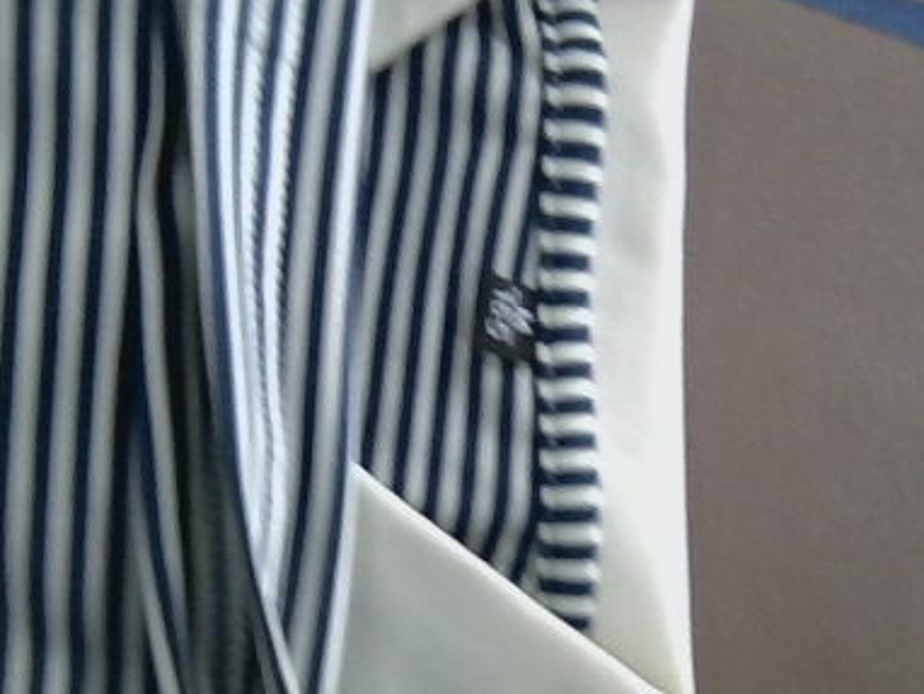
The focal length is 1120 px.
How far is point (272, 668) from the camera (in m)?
0.183
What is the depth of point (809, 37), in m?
0.235
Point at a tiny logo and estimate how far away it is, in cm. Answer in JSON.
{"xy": [504, 320], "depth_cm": 20.2}
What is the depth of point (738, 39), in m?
0.230
